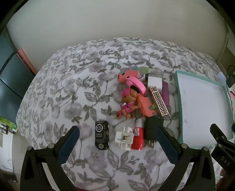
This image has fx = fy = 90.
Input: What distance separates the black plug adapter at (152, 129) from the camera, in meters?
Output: 0.176 m
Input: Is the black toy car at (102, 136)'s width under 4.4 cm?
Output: yes
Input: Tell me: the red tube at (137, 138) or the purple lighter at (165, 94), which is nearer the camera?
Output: the red tube
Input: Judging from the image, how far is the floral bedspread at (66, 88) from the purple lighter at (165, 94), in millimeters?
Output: 348 mm
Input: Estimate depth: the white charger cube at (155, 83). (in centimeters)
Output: 23.0 cm
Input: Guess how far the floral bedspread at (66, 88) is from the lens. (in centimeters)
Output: 31.4 cm
